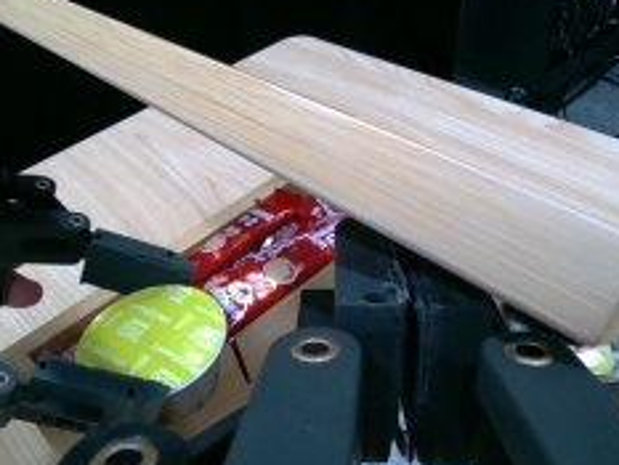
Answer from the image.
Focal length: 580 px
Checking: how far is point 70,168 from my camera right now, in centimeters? 52.8 cm, roughly.
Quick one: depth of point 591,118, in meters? It's 1.572 m away.
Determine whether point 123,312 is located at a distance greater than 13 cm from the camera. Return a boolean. true
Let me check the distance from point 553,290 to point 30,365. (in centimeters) The distance is about 25.3 cm.
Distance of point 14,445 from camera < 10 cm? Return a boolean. false
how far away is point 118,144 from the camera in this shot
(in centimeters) 54.4 cm from the camera.
